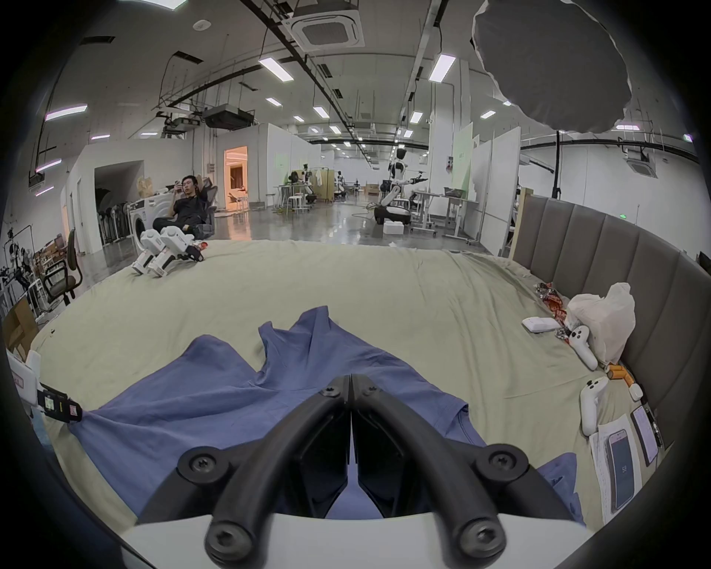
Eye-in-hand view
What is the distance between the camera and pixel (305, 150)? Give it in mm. 5976 mm.
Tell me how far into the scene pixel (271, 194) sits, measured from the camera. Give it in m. 5.858 m.
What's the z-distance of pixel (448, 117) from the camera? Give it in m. 4.117 m.
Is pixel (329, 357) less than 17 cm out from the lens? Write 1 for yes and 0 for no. 0
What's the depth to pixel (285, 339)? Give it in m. 0.339 m.
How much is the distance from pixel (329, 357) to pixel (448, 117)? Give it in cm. 649.9 cm.
